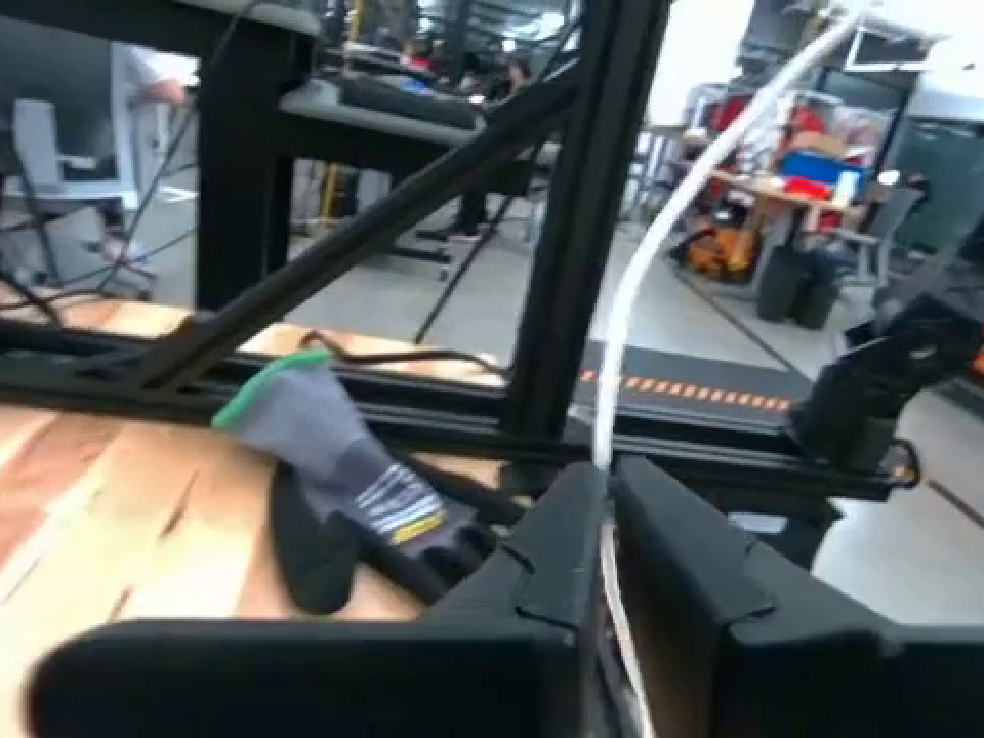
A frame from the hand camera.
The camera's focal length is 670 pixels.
**Question:** Suppose a caption reads 'the black frame bars located at (x=568, y=267) appears on the right side of the green cuff located at (x=271, y=384)'. Is the caption correct?
**Answer:** yes

**Question:** If this photo were printed on clear film and viewed from the back, would the black frame bars located at (x=568, y=267) be on the right or left of the green cuff located at (x=271, y=384)?
**Answer:** left

